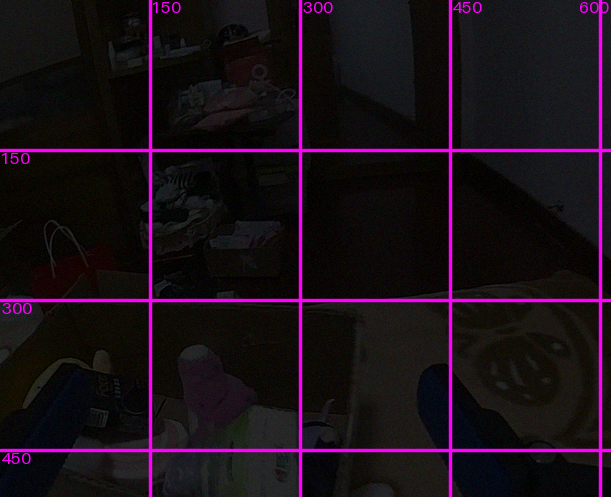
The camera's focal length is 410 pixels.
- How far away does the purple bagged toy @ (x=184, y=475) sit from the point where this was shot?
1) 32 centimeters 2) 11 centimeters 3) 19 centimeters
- 3)
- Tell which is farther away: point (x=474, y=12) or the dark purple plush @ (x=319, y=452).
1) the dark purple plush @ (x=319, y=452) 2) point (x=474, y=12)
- 2)
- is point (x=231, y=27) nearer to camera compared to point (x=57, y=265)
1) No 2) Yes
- 1)
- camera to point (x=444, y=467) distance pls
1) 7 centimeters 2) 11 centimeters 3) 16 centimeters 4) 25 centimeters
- 4)
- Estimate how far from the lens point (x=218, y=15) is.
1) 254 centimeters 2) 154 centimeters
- 2)
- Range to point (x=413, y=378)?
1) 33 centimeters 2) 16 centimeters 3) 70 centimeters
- 1)
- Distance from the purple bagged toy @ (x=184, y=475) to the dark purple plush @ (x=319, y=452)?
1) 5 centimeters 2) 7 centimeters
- 2)
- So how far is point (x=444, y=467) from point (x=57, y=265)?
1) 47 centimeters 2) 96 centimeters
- 2)
